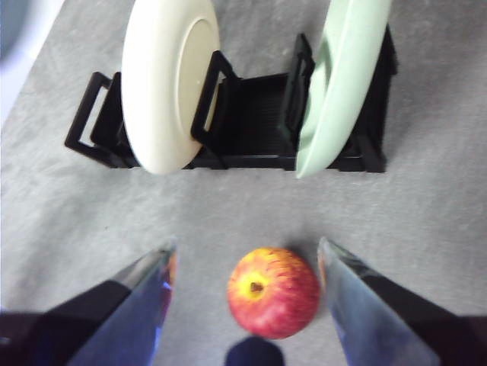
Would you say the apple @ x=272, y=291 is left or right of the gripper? right
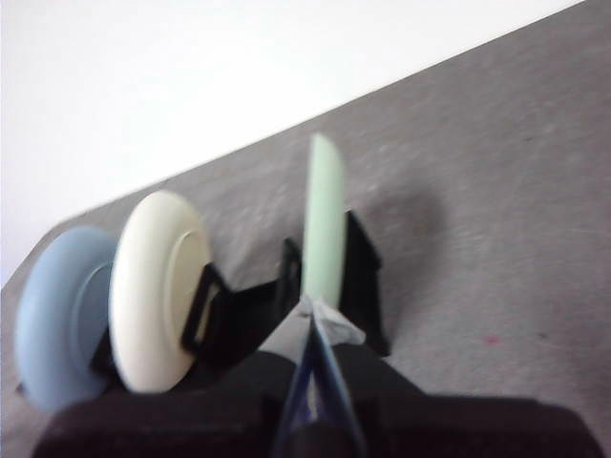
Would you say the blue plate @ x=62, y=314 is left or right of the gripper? left
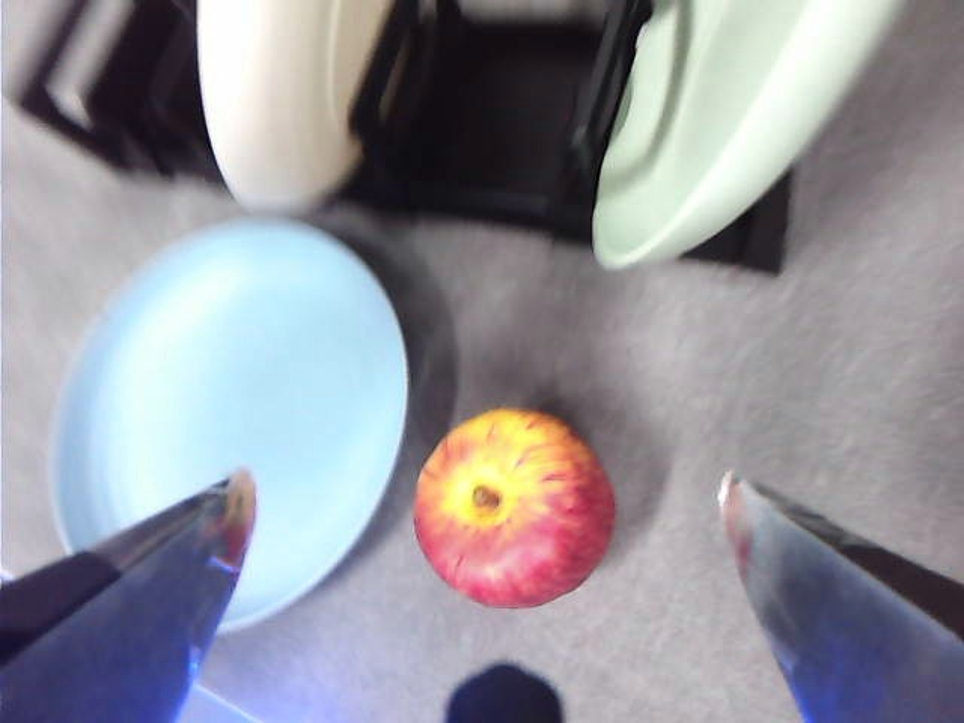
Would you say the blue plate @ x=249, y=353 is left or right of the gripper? left
